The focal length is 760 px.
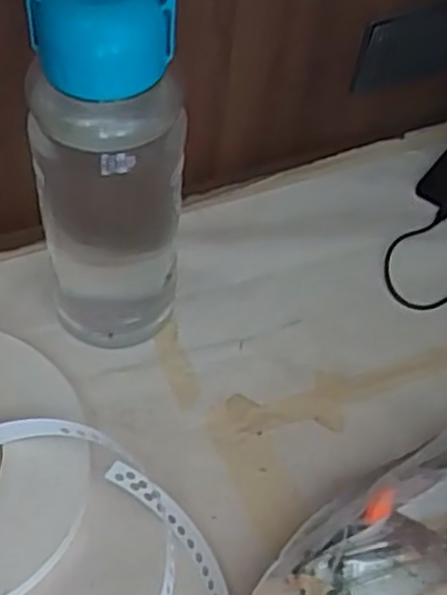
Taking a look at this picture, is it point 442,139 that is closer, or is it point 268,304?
point 268,304

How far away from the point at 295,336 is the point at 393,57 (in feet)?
0.914

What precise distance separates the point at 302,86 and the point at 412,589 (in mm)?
452

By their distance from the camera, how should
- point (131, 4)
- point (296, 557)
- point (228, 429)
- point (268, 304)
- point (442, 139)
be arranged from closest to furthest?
point (131, 4) < point (296, 557) < point (228, 429) < point (268, 304) < point (442, 139)

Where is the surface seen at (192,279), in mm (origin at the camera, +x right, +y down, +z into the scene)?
(-29, -15, 699)

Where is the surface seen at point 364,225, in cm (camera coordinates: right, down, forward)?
(12.9, -6.4, 74.1)

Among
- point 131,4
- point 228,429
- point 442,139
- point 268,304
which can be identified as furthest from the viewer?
point 442,139

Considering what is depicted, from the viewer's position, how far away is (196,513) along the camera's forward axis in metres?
0.569

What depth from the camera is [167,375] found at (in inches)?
25.03

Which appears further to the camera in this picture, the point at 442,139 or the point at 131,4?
the point at 442,139

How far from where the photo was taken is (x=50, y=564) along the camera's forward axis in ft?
1.721

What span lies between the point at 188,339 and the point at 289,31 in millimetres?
276

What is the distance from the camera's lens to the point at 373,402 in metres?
0.637

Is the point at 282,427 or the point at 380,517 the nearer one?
the point at 380,517

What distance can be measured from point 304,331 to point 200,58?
0.811 ft

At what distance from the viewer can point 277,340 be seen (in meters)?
0.665

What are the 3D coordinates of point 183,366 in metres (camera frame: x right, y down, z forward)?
(-0.034, 0.060, 0.645)

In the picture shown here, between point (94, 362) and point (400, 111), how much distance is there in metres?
0.401

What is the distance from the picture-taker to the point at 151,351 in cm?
65.1

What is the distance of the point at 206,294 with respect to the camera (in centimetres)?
69.4

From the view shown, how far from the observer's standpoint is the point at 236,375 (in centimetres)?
64.2

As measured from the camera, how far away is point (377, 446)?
0.613 m

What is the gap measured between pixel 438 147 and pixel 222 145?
0.229 meters
